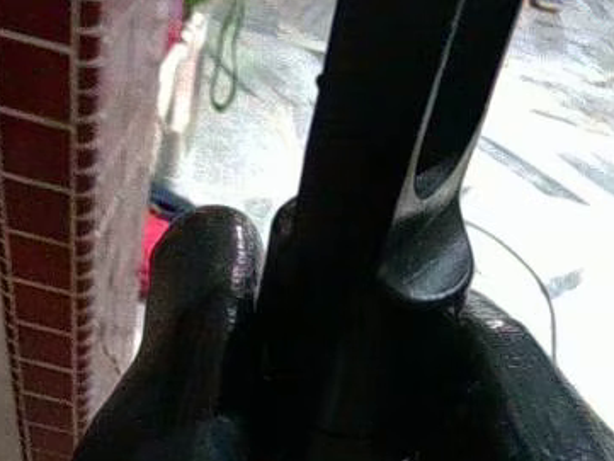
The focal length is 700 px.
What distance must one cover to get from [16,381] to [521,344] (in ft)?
2.073

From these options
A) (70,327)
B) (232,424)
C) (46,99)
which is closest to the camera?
(232,424)

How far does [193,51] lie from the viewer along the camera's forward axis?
0.927 metres

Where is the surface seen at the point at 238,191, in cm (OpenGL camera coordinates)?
(-12.8, 7.2, -129.7)

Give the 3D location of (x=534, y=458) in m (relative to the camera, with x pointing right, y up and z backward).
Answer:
(0.020, -0.020, -0.061)

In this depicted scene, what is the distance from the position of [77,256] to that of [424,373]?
46.1 centimetres

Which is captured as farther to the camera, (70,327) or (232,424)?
(70,327)

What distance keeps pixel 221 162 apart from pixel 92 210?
0.887 m

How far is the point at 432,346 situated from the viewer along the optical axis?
0.071 metres

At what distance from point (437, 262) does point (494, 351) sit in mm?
11

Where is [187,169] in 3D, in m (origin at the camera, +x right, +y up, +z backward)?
(-0.225, 0.114, -1.308)

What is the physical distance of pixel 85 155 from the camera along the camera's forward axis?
441mm

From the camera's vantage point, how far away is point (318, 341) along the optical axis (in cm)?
7.2

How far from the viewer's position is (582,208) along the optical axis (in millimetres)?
1534

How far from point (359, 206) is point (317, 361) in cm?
1.9

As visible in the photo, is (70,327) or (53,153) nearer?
(53,153)

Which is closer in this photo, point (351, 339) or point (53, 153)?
point (351, 339)

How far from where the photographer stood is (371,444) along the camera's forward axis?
0.080 meters

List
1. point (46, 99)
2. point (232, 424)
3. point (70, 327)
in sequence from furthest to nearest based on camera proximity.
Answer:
point (70, 327), point (46, 99), point (232, 424)

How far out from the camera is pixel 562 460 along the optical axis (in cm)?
6.1

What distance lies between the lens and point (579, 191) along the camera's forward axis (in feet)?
5.175

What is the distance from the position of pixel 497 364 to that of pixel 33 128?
417 millimetres

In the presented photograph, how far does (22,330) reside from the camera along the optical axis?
0.566 meters
